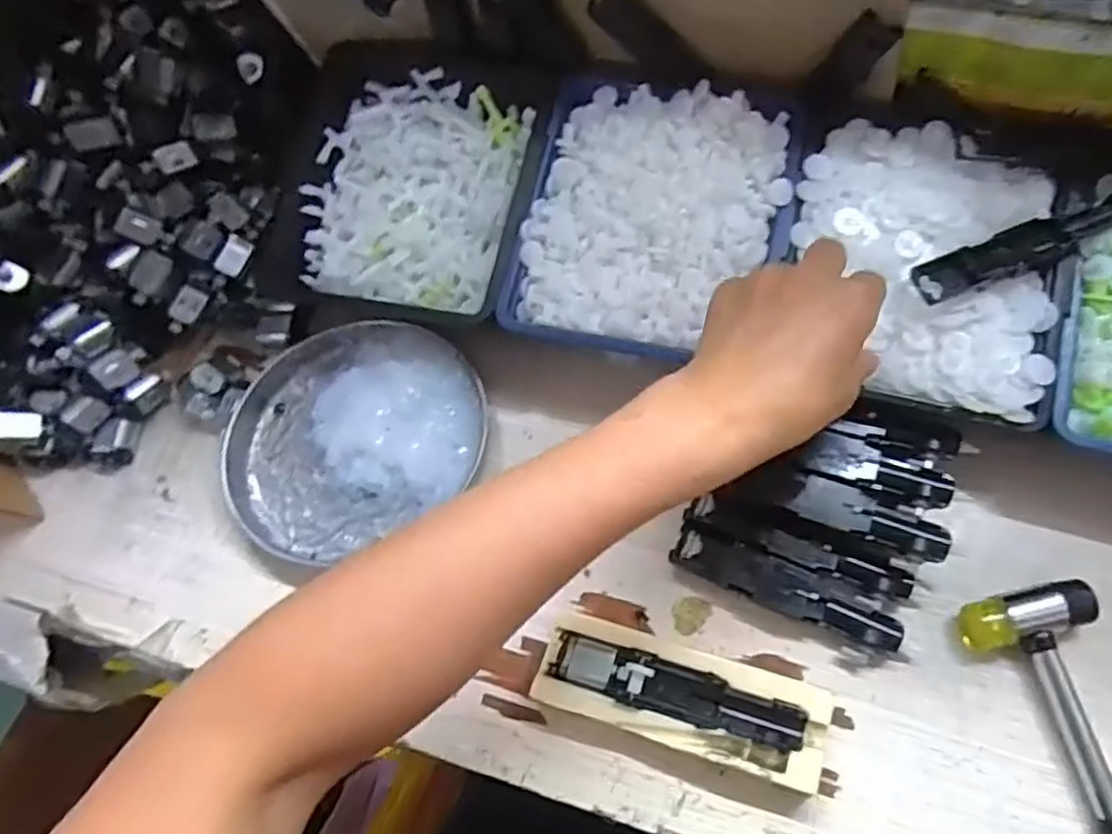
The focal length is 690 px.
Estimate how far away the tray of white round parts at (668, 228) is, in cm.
38.9
